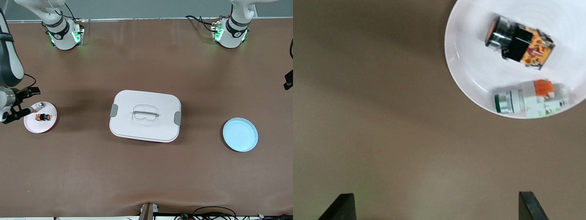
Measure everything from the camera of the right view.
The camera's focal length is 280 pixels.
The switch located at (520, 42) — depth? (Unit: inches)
Estimated at 10.9 in.
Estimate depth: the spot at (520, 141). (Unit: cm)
It's 38.4 cm away.
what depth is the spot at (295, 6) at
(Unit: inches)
Looks like 13.2 in.
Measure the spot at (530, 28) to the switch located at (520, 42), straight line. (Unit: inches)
Approximately 1.2 in.
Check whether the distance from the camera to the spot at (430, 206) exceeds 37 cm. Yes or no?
yes
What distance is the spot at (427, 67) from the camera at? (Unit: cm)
Looks like 34.8 cm.
